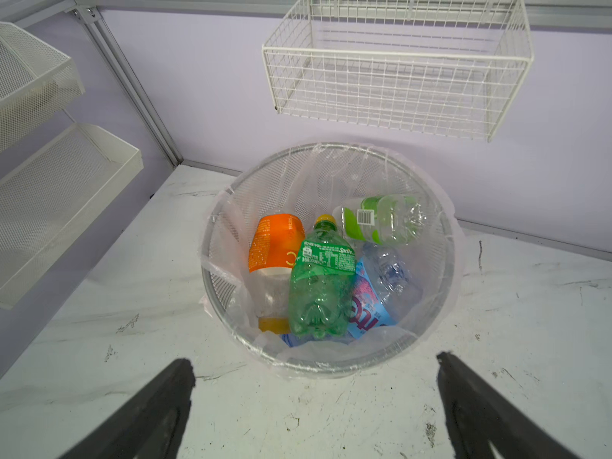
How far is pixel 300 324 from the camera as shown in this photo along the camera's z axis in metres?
0.265

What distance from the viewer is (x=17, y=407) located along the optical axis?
0.480 metres

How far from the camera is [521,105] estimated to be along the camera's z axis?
38.8 cm

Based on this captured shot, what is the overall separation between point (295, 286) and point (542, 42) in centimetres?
43.2

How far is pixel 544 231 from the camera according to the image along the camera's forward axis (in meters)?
0.552

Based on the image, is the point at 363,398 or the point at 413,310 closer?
the point at 413,310

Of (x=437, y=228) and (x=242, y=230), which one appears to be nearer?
(x=437, y=228)

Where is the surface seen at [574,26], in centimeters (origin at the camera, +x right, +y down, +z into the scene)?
(31.6, -22.3, 28.9)

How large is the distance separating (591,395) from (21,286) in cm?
91.5

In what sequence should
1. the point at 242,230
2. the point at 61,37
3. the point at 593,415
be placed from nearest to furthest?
the point at 242,230 → the point at 593,415 → the point at 61,37

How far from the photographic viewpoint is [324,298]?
276 millimetres

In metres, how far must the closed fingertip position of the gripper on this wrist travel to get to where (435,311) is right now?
0.170

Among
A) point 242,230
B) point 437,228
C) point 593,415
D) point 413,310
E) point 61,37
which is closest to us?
point 413,310

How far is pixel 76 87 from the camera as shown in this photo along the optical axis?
433 millimetres

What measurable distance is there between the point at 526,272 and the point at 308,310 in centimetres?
50.4

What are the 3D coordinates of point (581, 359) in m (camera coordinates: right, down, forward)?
(0.461, 0.203, 0.426)

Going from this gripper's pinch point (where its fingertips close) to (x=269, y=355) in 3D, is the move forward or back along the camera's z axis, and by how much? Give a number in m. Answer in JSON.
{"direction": "forward", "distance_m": 0.118}

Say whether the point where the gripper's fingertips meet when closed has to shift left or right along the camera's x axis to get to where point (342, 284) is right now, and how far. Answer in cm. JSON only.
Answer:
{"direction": "right", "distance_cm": 4.1}

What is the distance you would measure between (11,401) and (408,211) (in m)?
0.747

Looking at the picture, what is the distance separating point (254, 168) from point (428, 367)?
0.419m

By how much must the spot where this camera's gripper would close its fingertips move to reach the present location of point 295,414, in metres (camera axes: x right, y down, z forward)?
(-0.018, 0.233, 0.332)

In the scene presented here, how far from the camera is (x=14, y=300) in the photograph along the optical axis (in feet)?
1.409

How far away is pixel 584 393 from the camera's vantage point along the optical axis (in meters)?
0.402

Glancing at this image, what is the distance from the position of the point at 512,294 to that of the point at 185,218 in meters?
0.746

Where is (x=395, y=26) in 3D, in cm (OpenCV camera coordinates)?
(12.8, -27.2, 35.8)

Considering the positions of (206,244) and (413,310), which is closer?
(413,310)

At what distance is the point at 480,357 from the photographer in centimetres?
44.3
